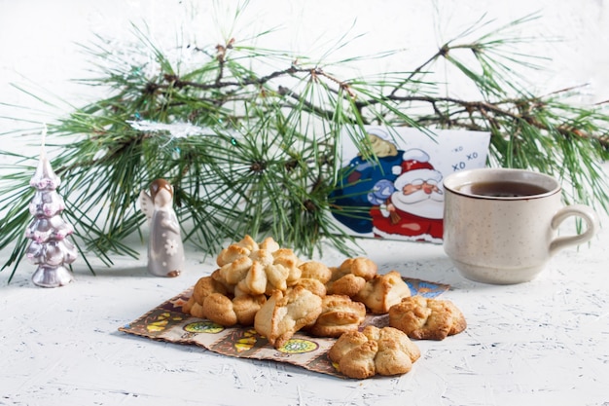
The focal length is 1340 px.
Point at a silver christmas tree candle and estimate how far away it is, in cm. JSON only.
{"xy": [49, 230], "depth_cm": 106.5}
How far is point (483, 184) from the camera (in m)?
1.09
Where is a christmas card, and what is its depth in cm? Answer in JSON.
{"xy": [402, 180], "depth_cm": 116.5}
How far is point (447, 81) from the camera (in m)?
1.40
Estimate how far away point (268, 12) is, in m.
1.37
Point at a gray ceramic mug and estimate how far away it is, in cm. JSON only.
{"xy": [506, 223], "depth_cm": 104.2}
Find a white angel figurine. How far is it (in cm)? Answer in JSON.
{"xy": [162, 231], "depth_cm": 108.2}
